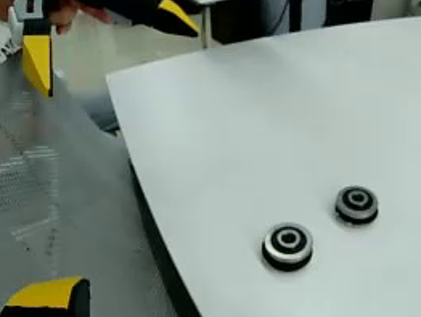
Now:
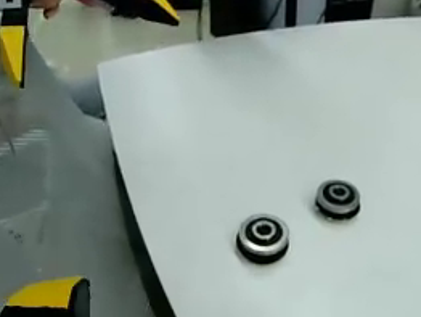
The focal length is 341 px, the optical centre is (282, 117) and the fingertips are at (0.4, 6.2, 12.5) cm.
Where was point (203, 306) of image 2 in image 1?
[233, 316]
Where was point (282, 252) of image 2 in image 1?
[306, 259]
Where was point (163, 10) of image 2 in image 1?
[183, 23]
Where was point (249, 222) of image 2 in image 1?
[274, 231]
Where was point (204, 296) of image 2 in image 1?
[233, 306]
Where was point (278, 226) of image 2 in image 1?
[302, 234]
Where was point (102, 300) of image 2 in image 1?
[127, 312]
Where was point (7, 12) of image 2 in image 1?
[28, 22]
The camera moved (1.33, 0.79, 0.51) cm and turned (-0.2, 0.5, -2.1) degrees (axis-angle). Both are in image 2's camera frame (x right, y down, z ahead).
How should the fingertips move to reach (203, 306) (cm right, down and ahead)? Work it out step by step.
Match in image 1: (233, 316)
Lens distortion: too large to triangulate
Estimated depth ≈ 22.4 cm
Right of the camera ≈ -6.0 cm
Down from the camera ≈ 14.2 cm
From the fingertips = (right, down, depth) − fingertips = (-6.0, 14.2, 22.4) − (0.4, 6.2, 12.5) = (-6.4, 8.0, 9.9) cm
If I closed now, would that point be between the fingertips? no
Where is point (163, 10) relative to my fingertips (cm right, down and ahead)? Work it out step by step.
Match in image 1: (183, 23)
Lens distortion: too large to triangulate
Estimated depth ≈ 28.5 cm
Right of the camera ≈ -10.8 cm
Down from the camera ≈ -9.7 cm
From the fingertips = (right, down, depth) − fingertips = (-10.8, -9.7, 28.5) − (0.4, 6.2, 12.5) = (-11.2, -15.9, 16.0) cm
If I closed now, would that point be between the fingertips? no
